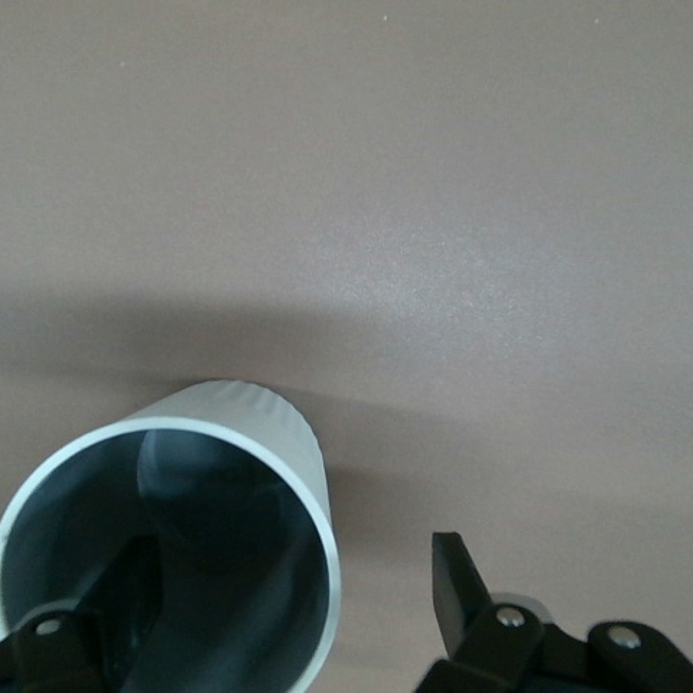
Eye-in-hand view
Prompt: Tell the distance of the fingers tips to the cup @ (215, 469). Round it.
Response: Distance is 7 centimetres.

